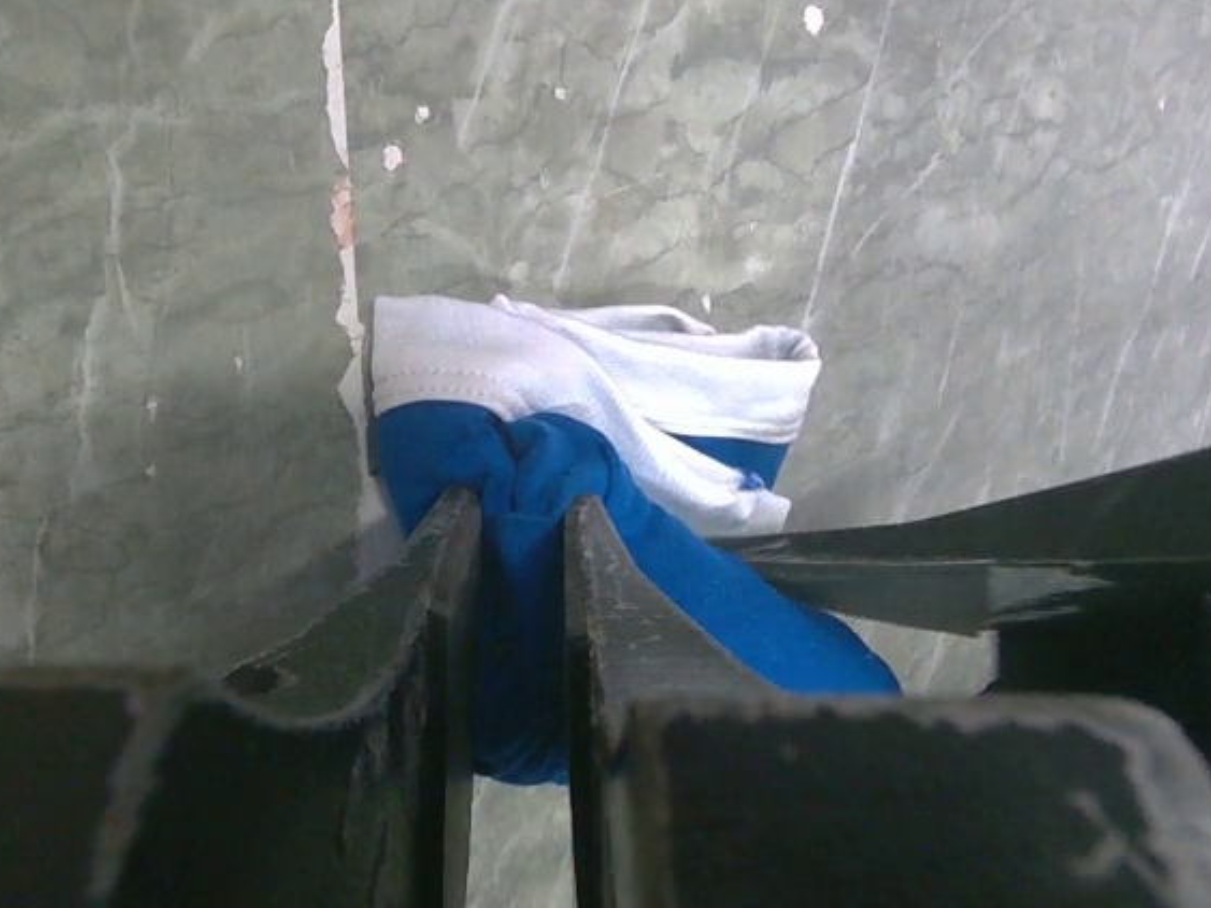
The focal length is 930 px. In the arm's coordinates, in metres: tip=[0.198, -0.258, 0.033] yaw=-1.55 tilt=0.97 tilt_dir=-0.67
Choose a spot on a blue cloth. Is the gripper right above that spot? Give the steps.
Blue cloth: at (540, 461)
Where the gripper would land: (448, 476)
Error right in the picture ~ 0.000 m
Error up in the picture ~ 0.008 m
Picture right, in the arm's axes = (cos(yaw), sin(yaw)) = (cos(-1.55), sin(-1.55)) = (0.021, -1.000)
Picture up, in the arm's axes = (-sin(yaw), cos(yaw)) = (1.000, 0.021)
Move = error right * picture right + error up * picture up = 0.000 * (0.021, -1.000) + 0.008 * (1.000, 0.021) = (0.008, 0.000) m
New position = tip + move = (0.198, -0.258) + (0.008, 0.000) = (0.206, -0.258) m
Length of the move = sqrt(0.008**2 + 0.000**2) = 0.008 m
Lined up (within 0.02 m)? 0.008 < 0.02, so yes
